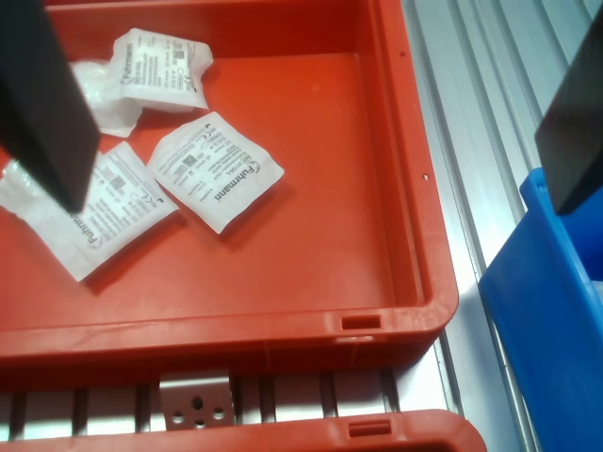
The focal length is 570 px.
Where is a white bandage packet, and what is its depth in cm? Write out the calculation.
Position in the image: (205, 164)
Opposite edges: (179, 200), (242, 137)
Apparent size = sqrt((242 - 179)^2 + (200 - 137)^2) = 89 px
Physical size ≈ 6.8 cm
Distance = focal length * physical size / apparent size = 570 * 6.8 / 89 = 43.6 cm
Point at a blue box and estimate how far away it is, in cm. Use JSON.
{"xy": [539, 294], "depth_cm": 33.1}
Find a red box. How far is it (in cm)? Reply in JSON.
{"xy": [332, 277], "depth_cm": 41.1}
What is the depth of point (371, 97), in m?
0.458
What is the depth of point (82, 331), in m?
0.311
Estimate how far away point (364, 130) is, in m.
0.471
